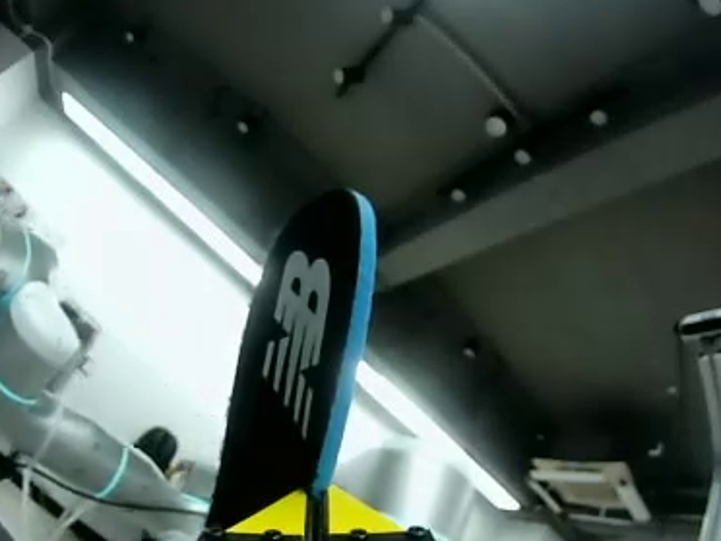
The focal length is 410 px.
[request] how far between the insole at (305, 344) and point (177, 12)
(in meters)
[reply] 3.5
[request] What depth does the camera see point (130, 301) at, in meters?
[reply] 2.8
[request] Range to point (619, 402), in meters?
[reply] 2.9
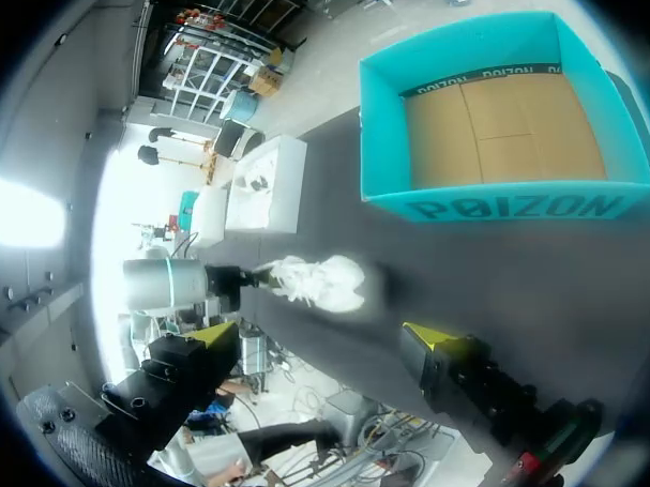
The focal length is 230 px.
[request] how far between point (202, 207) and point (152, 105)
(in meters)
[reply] 4.4
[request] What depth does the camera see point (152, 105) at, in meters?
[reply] 3.0
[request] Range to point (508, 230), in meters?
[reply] 0.3
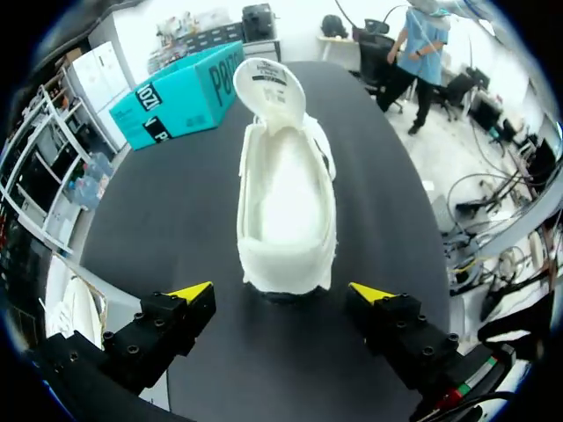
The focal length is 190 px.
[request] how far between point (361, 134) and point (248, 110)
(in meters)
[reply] 0.3
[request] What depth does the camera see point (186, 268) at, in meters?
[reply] 0.2
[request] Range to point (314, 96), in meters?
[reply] 0.4
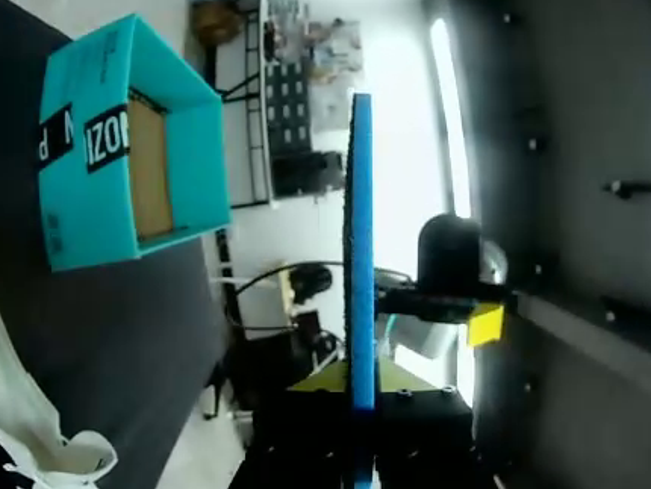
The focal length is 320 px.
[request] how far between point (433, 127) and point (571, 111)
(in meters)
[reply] 1.5
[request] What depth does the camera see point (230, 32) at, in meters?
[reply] 2.6
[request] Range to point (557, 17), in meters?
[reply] 1.7
